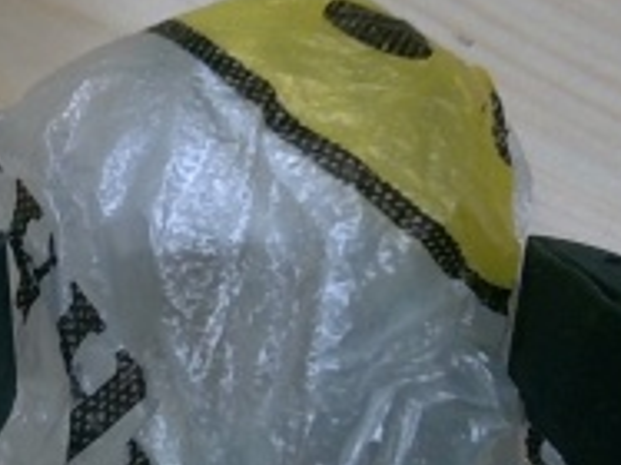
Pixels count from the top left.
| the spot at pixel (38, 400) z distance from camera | 89mm |
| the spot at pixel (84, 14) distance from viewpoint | 154mm |
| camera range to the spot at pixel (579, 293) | 84mm |
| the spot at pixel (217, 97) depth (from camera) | 92mm |
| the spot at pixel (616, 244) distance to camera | 152mm |
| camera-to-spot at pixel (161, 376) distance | 85mm |
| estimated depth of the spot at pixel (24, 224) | 89mm |
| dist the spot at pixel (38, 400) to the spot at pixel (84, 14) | 97mm |
